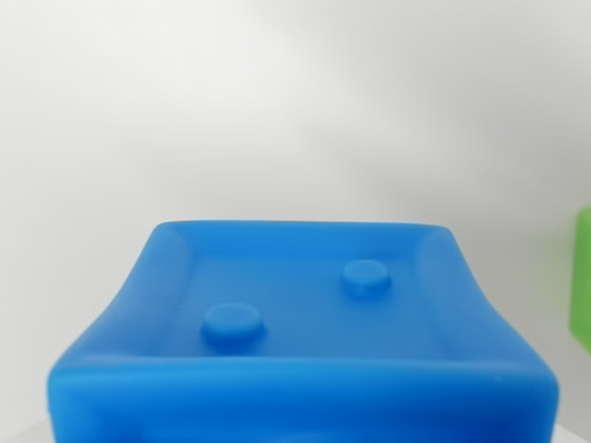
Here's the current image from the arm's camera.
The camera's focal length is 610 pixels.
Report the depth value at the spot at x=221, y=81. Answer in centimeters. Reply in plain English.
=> Its depth is about 23.4 cm.
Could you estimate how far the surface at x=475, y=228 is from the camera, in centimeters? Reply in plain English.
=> The camera is 24.8 cm from the surface at x=475, y=228.
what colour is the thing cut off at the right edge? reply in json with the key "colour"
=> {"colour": "green"}
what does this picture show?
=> a smooth blue object with a sunken top and two small round bumps, seen up close against a pale background, with a bit of something green at the right edge.
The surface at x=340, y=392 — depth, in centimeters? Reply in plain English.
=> Somewhere near 6.9 cm.
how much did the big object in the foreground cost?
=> i can't tell its price from the photo.
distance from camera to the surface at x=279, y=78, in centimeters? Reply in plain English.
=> Approximately 23.3 cm.
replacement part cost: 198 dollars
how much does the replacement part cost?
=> it costs 198 dollars.
